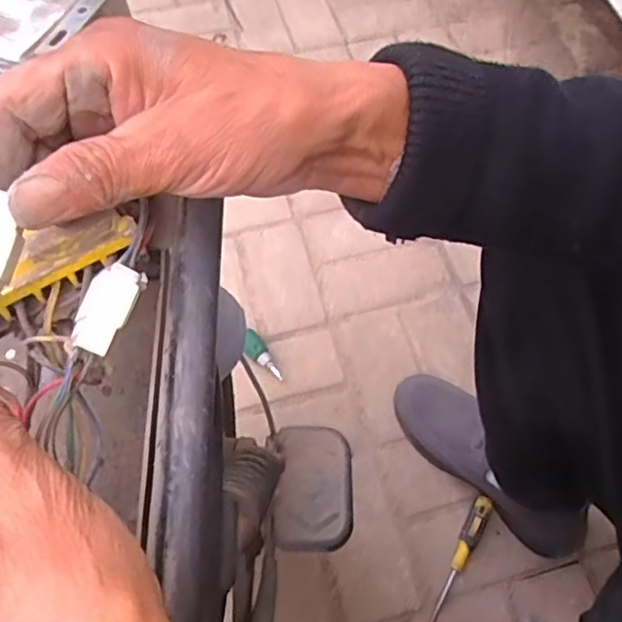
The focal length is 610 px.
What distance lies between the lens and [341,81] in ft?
0.774

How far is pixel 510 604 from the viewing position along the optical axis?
2.340 ft

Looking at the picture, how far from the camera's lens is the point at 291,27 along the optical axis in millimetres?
1231

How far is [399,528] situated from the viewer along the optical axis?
762mm

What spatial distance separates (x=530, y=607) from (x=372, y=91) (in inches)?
27.04

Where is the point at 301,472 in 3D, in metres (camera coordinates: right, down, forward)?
(-0.008, 0.141, 0.528)

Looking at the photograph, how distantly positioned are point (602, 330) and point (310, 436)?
10.45 inches

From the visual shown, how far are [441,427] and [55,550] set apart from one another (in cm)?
66.1

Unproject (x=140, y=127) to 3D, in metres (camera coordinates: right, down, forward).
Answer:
(-0.059, -0.063, 0.217)

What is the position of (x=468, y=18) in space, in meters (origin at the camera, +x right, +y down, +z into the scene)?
(0.349, -0.641, 1.365)

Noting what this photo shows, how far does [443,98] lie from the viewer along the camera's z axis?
248 millimetres

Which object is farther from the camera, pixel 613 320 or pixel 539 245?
pixel 613 320

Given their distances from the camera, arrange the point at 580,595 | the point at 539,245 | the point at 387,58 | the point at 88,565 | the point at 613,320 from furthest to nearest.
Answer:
the point at 580,595 → the point at 613,320 → the point at 539,245 → the point at 387,58 → the point at 88,565

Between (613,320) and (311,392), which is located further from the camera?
(311,392)

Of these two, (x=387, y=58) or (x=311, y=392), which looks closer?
(x=387, y=58)

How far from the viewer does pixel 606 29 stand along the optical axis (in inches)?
50.71

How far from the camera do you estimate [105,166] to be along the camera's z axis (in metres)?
0.215

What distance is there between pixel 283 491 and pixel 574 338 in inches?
10.47

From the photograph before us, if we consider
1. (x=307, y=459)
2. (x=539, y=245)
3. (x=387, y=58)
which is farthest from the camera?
(x=307, y=459)

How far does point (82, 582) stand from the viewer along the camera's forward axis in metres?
0.143

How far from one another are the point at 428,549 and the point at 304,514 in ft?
0.992

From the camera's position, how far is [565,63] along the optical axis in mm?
1385

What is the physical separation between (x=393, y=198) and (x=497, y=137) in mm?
51
